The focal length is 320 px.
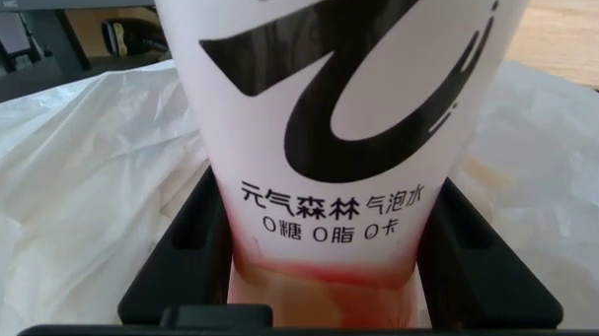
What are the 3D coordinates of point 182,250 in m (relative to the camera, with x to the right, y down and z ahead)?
(-0.029, 0.020, 0.078)

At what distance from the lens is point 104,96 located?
0.583ft

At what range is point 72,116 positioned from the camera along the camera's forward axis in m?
0.170

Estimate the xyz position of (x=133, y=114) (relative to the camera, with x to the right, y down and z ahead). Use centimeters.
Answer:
(-10.0, -3.2, 19.0)

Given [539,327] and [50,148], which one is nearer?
[539,327]

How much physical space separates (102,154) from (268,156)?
6.47 inches

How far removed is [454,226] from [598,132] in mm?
120

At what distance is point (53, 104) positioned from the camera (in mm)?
164

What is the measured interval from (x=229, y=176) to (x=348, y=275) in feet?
0.128

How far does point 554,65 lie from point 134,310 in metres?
0.442

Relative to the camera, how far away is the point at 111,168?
0.190m

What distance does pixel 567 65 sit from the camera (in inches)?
13.41

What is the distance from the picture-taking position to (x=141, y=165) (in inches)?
7.92

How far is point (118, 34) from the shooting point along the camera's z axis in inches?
21.79

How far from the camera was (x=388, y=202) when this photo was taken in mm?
69

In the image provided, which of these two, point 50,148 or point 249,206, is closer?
point 249,206

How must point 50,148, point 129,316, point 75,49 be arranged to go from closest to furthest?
1. point 129,316
2. point 50,148
3. point 75,49

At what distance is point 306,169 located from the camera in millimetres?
63

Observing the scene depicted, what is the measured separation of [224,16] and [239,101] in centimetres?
1.4

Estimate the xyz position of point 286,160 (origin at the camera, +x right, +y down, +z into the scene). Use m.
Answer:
(-0.003, -0.001, 0.062)

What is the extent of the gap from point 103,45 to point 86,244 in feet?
1.707

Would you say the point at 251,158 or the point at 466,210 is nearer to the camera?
the point at 251,158

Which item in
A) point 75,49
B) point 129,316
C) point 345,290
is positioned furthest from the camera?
point 75,49
